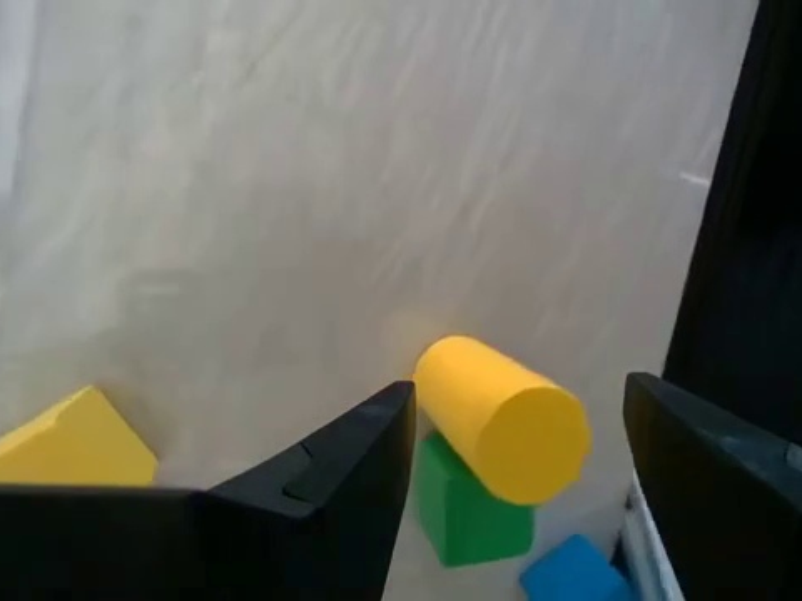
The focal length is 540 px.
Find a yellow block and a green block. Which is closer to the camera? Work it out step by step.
Yellow block: at (507, 416), depth ≈ 12.9 cm
Green block: at (477, 526), depth ≈ 16.1 cm
Comparison: 12.9 < 16.1
Closer: yellow block
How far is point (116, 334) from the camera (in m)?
0.150
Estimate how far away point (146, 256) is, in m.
0.149
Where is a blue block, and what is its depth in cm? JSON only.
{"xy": [570, 575], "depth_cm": 19.6}
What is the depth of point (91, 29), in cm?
13.7
